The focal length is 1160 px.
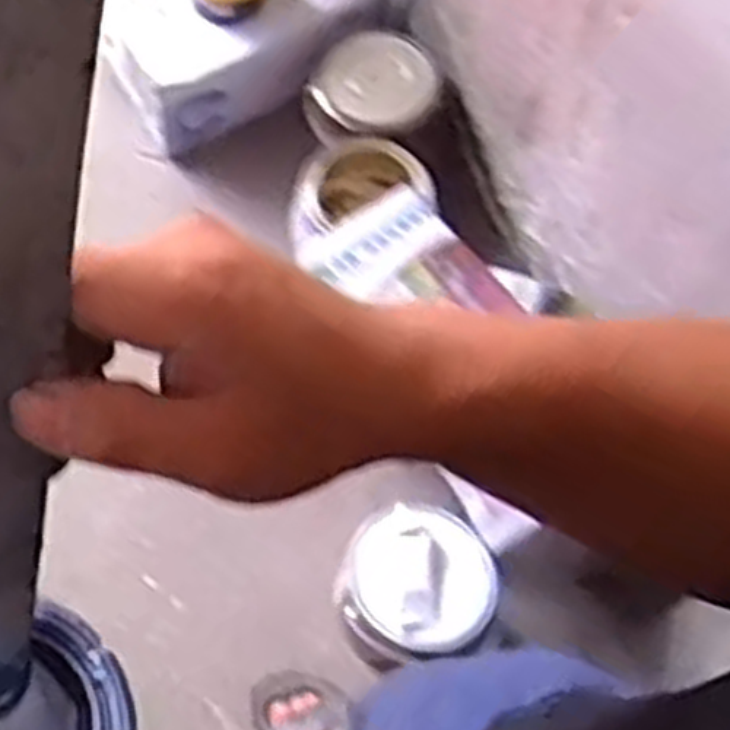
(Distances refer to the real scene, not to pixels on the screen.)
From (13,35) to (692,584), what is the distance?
30.4 centimetres

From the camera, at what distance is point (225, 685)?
136.6cm

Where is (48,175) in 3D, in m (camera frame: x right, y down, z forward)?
(-0.070, -0.042, 0.252)

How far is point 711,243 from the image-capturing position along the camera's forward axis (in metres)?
0.38

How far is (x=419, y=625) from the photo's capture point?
1.26 meters

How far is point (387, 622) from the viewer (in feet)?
4.13

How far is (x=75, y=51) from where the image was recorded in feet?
0.76

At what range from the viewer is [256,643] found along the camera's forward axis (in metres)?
1.38

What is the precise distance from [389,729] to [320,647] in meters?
0.49

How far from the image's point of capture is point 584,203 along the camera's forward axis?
1.226ft

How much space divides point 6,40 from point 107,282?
74 mm

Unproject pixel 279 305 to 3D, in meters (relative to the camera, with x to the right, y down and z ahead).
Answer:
(-0.022, -0.015, 0.299)

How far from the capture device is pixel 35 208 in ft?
0.84

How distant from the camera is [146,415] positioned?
0.29 m

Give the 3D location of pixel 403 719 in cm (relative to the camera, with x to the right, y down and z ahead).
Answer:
(2.8, 27.0, 89.0)
